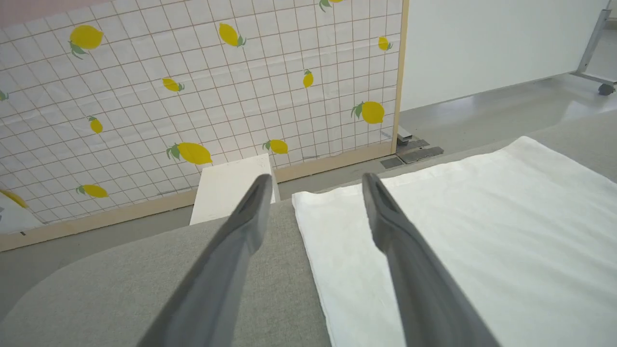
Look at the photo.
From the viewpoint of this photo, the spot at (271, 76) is 66.6 centimetres away.
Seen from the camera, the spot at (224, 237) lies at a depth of 7.9 centimetres.
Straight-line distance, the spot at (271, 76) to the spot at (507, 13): 98.1 centimetres.
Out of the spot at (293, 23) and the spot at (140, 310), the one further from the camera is the spot at (293, 23).
